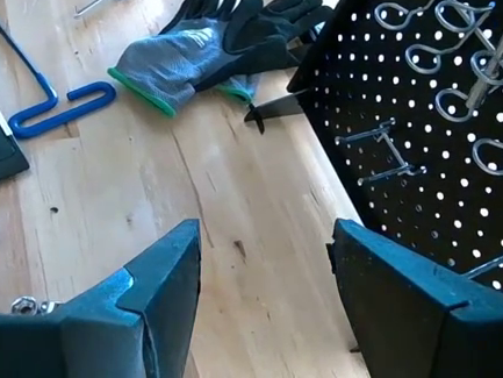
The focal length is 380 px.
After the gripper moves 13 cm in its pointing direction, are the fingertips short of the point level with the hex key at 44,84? Yes
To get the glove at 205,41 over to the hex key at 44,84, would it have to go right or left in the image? Left
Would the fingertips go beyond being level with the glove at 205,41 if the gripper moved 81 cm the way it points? Yes
